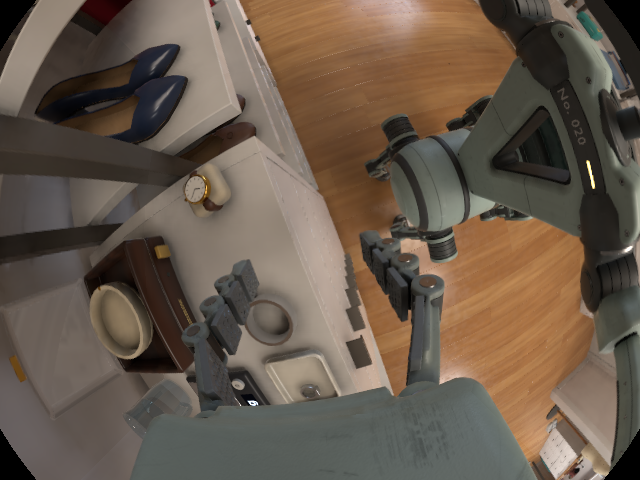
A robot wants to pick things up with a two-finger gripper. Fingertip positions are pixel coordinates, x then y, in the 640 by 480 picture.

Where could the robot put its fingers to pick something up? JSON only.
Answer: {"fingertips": [[205, 226], [217, 156]]}

